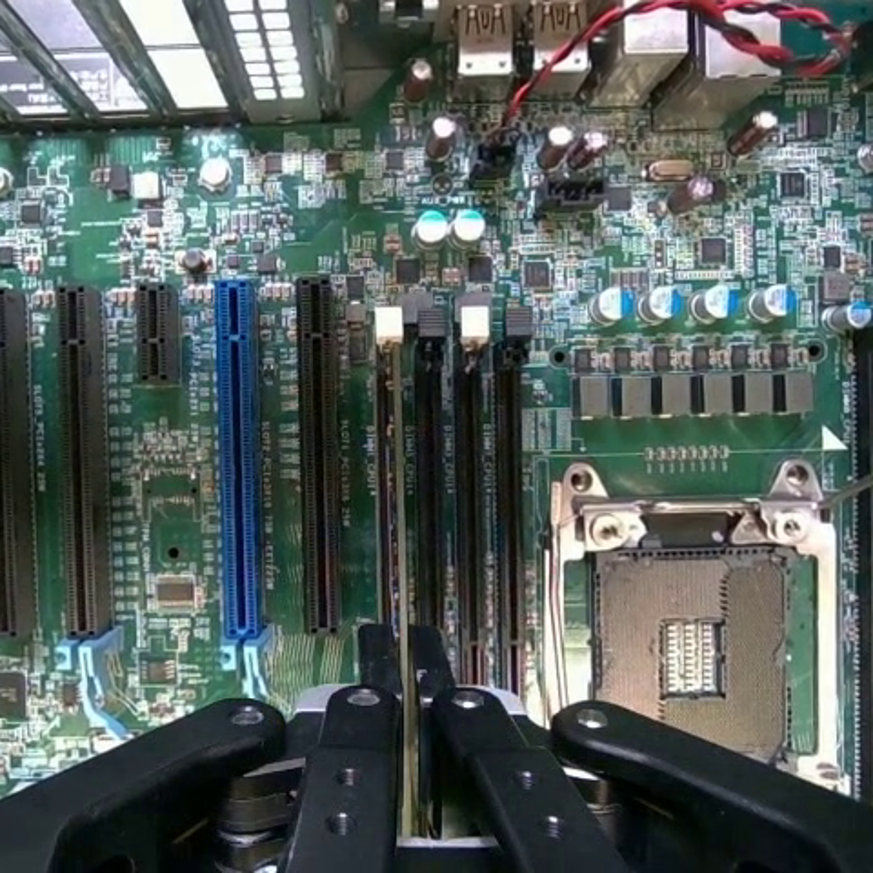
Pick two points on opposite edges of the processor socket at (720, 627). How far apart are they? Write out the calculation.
Real span ≈ 7.9 cm
Opposite edges: (543, 630), (841, 625)
Apparent span = sqrt((841 - 543)^2 + (630 - 625)^2) = 298 px
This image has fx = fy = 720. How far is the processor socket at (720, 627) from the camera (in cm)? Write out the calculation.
Depth = focal length * real span / apparent span = 720 * 7.9 / 298 = 19.1 cm
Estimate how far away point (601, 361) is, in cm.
18.6
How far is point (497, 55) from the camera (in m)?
0.170
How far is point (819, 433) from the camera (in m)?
0.185
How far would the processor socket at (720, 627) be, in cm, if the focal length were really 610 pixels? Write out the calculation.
Depth = focal length * real span / apparent span = 610 * 7.9 / 298 = 16.2 cm
